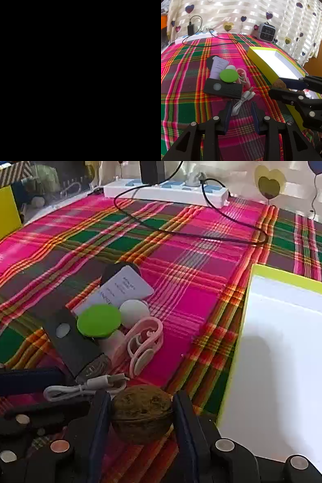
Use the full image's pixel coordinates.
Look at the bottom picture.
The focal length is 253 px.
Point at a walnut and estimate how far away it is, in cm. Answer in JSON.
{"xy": [141, 413], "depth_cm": 10.7}
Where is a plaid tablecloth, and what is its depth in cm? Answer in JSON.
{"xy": [67, 253], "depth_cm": 31.6}
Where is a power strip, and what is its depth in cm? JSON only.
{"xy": [165, 189], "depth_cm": 42.0}
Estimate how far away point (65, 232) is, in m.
0.37
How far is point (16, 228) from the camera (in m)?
0.42
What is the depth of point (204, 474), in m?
0.07
